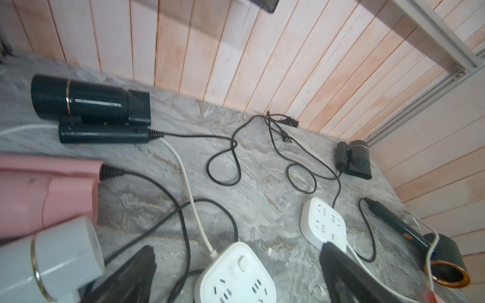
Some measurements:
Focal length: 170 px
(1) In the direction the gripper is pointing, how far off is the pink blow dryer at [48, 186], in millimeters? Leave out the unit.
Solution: 91
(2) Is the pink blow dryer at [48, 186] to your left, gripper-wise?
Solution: yes
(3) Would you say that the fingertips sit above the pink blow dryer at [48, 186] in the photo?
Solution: no
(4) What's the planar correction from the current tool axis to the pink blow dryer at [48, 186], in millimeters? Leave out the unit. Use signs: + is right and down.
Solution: [-212, 26]
